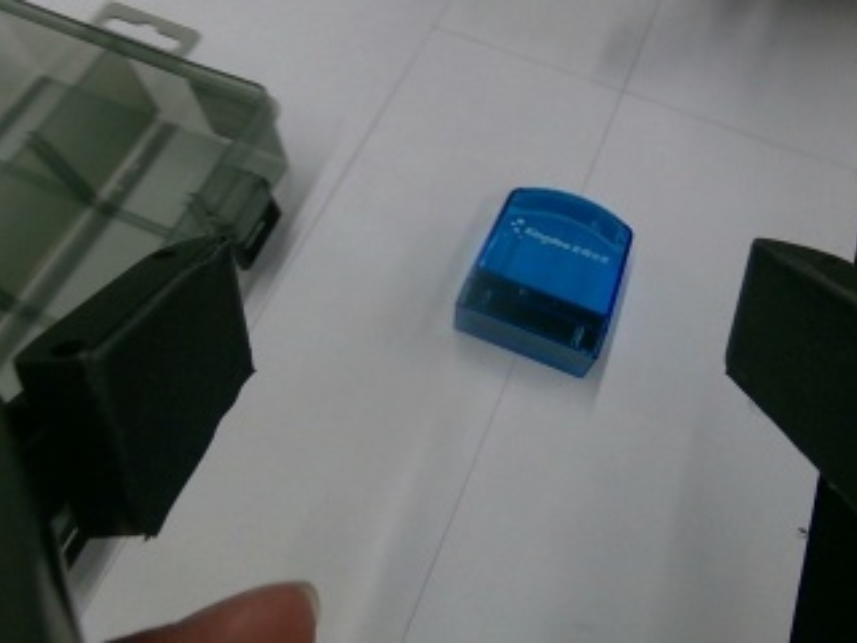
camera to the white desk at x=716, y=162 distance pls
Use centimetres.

24.7 cm

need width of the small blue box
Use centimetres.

4.9 cm

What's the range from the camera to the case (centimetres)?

20.6 cm

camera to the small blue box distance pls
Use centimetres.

20.0 cm

